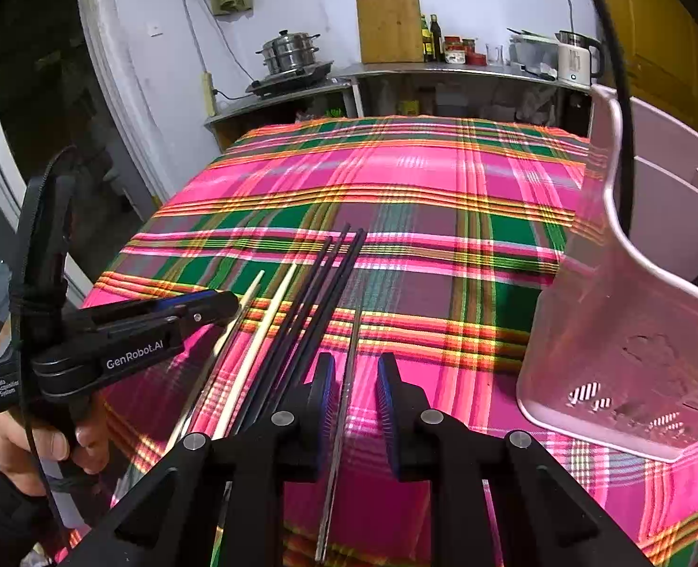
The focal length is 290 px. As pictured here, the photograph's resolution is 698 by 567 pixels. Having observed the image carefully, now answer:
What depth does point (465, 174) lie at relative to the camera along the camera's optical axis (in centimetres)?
26.9

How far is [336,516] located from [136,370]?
11.4cm

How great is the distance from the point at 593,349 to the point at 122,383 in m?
0.300

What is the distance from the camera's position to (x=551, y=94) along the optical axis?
0.890 meters

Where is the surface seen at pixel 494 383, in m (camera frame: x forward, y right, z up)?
(0.134, 0.077, -0.053)

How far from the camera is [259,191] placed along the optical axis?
0.331 m

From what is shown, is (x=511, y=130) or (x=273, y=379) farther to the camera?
(x=511, y=130)

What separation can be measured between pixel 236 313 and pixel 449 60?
1.397 m

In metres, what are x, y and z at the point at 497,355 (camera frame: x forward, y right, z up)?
(0.145, 0.083, -0.040)

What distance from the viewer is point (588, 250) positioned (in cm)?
7.7

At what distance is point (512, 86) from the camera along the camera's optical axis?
982 mm

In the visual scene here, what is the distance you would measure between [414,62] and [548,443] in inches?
57.79

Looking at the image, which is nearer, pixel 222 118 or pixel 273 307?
pixel 273 307

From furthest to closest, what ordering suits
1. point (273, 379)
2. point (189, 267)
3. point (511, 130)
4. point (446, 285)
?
point (511, 130)
point (189, 267)
point (446, 285)
point (273, 379)

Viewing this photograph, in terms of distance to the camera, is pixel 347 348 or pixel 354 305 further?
pixel 354 305

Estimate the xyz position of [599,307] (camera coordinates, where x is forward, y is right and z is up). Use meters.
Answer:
(0.064, 0.076, -0.007)

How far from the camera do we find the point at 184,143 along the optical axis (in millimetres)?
1058

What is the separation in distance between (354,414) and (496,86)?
59.43 inches

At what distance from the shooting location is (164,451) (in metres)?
0.137

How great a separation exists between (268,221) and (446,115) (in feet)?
4.304

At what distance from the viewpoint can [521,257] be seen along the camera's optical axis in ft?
0.613

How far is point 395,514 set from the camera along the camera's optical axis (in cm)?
10.0

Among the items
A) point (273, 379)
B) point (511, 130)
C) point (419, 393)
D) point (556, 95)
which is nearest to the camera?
point (419, 393)
